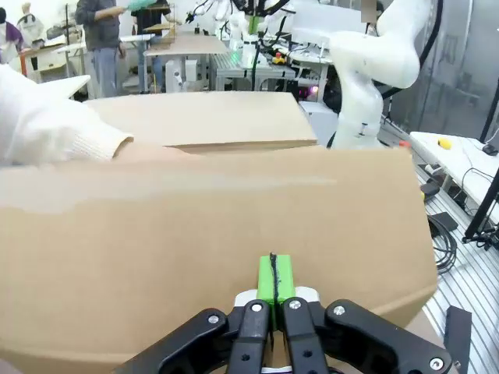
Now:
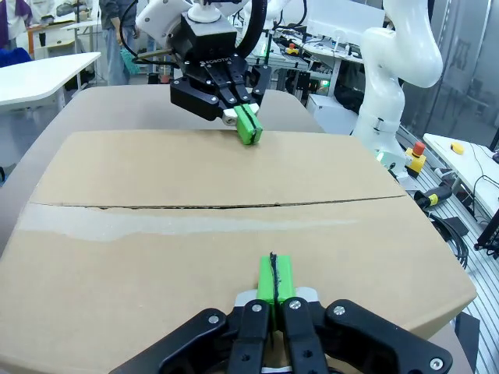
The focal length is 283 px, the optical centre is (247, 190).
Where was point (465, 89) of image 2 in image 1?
[454, 83]
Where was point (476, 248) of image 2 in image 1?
[464, 241]
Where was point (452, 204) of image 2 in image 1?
[441, 200]
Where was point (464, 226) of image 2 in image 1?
[453, 220]
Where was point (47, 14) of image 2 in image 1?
[38, 38]
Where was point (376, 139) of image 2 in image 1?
[358, 143]
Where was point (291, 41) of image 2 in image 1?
[277, 51]
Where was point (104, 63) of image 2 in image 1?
[95, 85]
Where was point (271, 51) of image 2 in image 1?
[258, 62]
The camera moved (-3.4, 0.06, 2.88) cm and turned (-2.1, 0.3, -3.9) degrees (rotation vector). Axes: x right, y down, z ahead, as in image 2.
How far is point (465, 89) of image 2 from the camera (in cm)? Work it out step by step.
Match in image 1: (454, 83)
Lens distortion: too large to triangulate
Depth by eye ≈ 225.7 cm
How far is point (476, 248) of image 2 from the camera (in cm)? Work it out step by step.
Match in image 1: (464, 241)
Lens distortion: too large to triangulate
Depth by eye ≈ 45.7 cm
